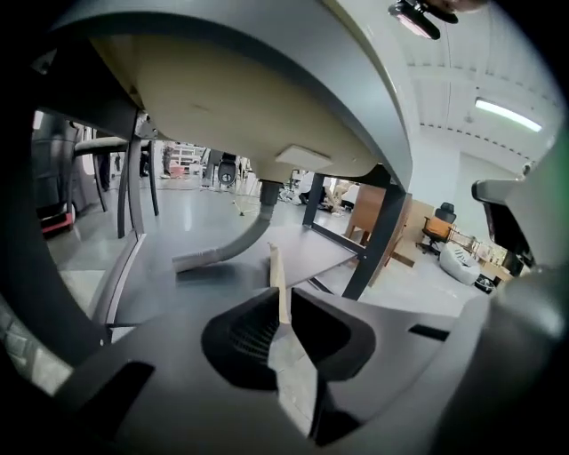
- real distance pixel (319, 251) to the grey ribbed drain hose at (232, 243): 0.275 m
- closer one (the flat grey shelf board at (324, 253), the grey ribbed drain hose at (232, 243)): The grey ribbed drain hose
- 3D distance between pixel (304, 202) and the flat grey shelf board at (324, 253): 1.866 m
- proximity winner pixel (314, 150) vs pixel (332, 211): Pixel (314, 150)
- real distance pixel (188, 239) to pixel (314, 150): 0.378 m
